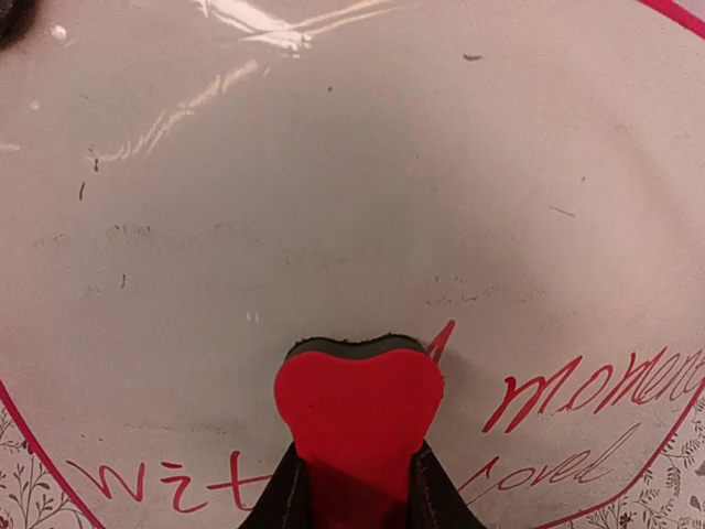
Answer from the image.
Tell me the distance between the camera and the surface at (321, 388). Give it in centimeters. 7.8
Which is the more faraway one, the eraser seen at (358, 408) or the red words seen at (595, 385)? red words
Who is nearer to the camera, the surface at (359, 13) or the surface at (277, 317)? surface at (359, 13)
Can you tell how far the board seen at (332, 166) is from the camera (centimeters)? 7.8
how far away is the surface at (396, 238) from the camera in this shot
Give it in centimeters. 8.7
Quick sanity check: the surface at (631, 120) more than 14 cm out from the camera? no
How far does the board seen at (332, 166) sit from the surface at (631, 120) (centimeters)? 8.3
What's the depth to the surface at (518, 131) (centimeters)? 7.8
